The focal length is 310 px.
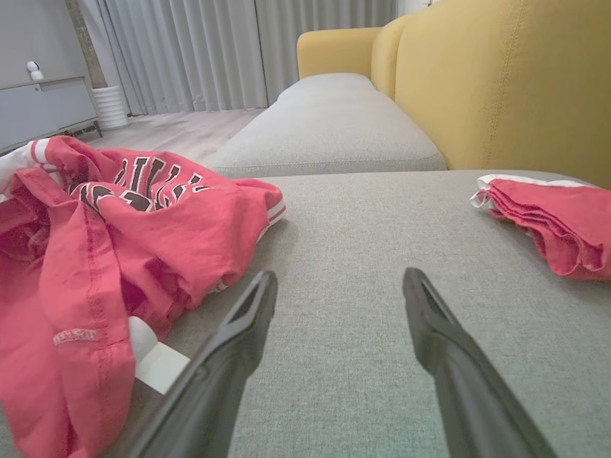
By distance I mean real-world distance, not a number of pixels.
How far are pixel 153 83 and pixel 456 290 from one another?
4431mm

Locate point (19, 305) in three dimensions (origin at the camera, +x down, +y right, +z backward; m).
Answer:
(0.057, -0.213, -0.242)

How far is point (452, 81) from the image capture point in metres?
0.719

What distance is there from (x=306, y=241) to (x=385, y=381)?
0.153 metres

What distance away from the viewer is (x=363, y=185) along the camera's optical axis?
419mm

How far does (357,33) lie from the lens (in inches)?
103.67

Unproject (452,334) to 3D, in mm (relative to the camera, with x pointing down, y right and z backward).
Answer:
(27, 37, -74)

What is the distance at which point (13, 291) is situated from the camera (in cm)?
25.1

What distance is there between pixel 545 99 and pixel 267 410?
650mm

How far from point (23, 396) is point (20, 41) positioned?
353.4cm

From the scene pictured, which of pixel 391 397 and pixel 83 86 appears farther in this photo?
pixel 83 86

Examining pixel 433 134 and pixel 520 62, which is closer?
pixel 520 62

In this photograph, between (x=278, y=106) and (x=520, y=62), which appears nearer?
(x=520, y=62)

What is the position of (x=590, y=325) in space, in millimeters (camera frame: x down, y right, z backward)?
(65, 194, -188)

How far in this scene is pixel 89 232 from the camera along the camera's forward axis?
0.240 meters

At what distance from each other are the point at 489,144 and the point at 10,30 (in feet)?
11.365

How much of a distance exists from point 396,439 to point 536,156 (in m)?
0.620

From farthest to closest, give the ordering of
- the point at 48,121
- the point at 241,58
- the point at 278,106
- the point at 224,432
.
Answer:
1. the point at 241,58
2. the point at 48,121
3. the point at 278,106
4. the point at 224,432

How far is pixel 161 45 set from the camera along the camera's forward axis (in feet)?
12.060

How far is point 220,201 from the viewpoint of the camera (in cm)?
24.9

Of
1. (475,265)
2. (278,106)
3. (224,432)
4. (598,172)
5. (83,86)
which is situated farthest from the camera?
(83,86)

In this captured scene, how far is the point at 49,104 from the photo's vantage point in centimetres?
249.3

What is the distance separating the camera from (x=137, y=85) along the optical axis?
3890mm
